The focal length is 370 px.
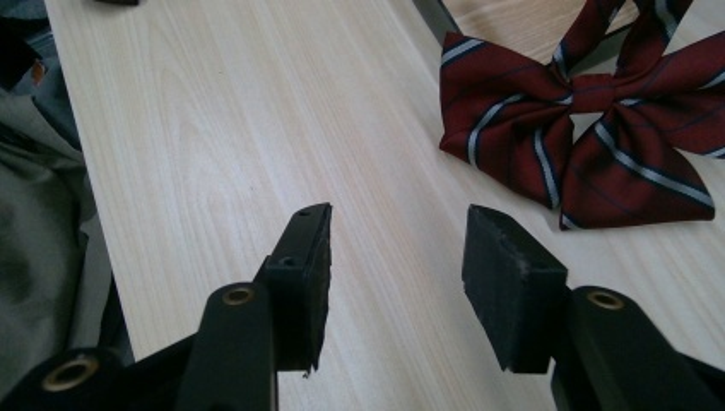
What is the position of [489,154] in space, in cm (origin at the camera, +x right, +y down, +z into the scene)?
(6.2, -2.4, 18.1)

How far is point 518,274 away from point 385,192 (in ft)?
0.442

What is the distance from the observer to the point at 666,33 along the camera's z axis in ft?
0.451

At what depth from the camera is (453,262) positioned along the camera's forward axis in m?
0.190

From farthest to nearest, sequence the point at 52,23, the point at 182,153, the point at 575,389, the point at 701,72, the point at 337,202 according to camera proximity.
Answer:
the point at 52,23
the point at 182,153
the point at 337,202
the point at 701,72
the point at 575,389

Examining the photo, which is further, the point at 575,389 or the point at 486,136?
the point at 486,136

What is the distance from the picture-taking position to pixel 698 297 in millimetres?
173

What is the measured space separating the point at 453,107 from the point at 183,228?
0.164 m

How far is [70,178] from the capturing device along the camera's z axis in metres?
0.310

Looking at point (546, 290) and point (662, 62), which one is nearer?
point (546, 290)

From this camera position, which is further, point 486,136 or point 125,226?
point 125,226

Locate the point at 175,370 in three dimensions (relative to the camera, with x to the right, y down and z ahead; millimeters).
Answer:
(-32, 28, 62)

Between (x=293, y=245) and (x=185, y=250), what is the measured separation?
0.158m

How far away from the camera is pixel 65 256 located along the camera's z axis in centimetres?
28.0

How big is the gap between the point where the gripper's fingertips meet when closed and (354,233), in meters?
0.090

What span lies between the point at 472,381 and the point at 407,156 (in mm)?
118

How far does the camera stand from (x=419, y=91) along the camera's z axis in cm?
21.4

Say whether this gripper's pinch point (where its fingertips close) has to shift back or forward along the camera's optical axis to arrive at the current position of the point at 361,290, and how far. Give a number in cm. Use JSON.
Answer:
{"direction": "forward", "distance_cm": 8.1}

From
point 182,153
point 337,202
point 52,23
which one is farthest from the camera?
point 52,23

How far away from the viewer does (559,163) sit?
17.5 cm

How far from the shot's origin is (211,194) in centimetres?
21.7

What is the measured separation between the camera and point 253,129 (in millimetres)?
223

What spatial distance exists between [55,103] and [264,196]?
0.230 m

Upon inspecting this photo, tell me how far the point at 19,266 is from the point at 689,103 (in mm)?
410

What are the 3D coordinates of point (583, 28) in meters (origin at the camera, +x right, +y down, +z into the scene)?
(0.089, -0.071, 0.148)

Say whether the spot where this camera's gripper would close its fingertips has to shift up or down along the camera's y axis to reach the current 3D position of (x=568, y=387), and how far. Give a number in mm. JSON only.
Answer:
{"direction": "down", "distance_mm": 25}

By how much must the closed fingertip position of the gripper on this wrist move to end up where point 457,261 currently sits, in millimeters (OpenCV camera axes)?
(40, 22, 78)
